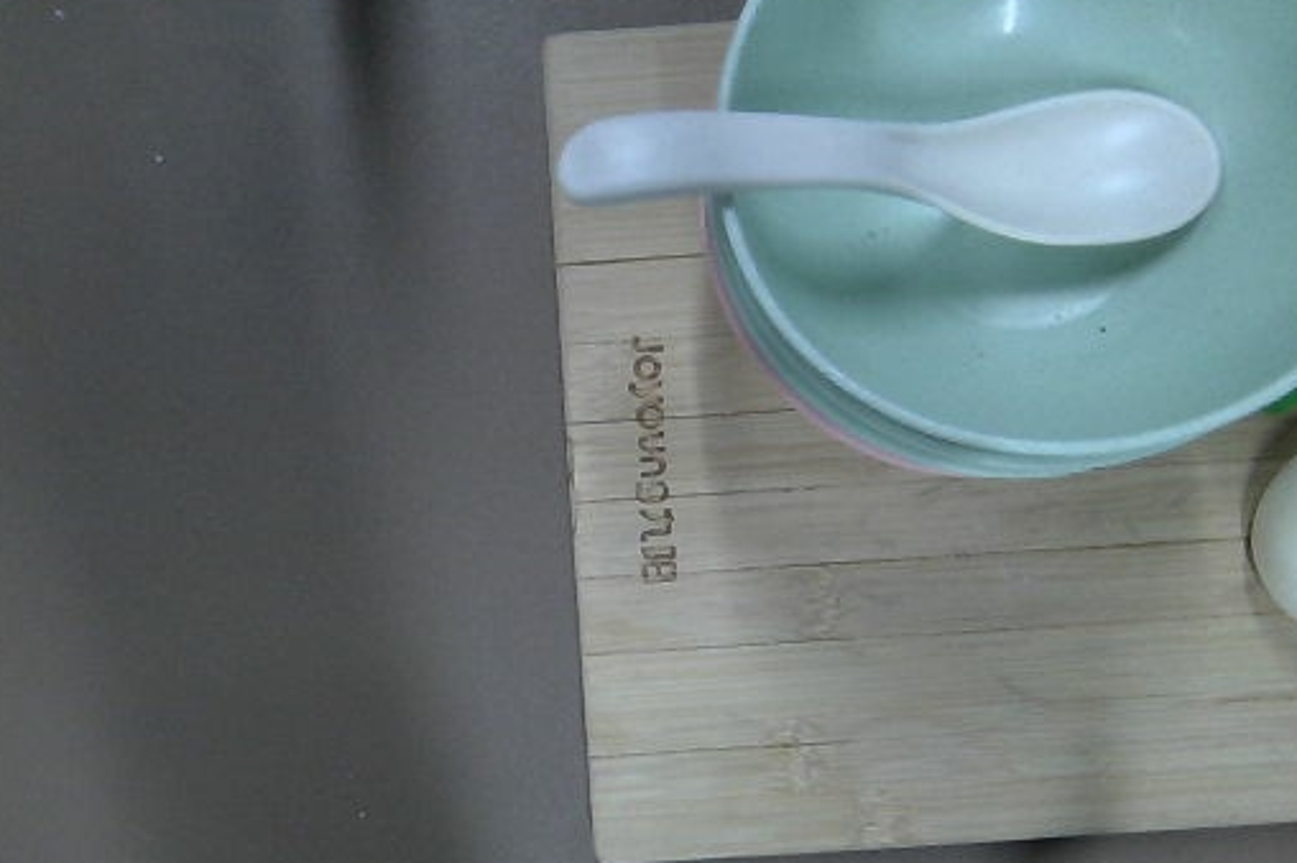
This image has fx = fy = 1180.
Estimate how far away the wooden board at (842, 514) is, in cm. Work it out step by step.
Real span ≈ 19.8 cm
Edge pixels: (574, 529), (1260, 491)
Span in the image = √((1260 − 574)² + (529 − 491)²) = 687 px
Distance = focal length × real span ÷ span in the image = 1180 × 19.8 ÷ 687 = 34.0 cm
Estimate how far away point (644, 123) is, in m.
0.24
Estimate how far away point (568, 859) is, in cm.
36.6
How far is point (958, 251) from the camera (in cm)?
28.2
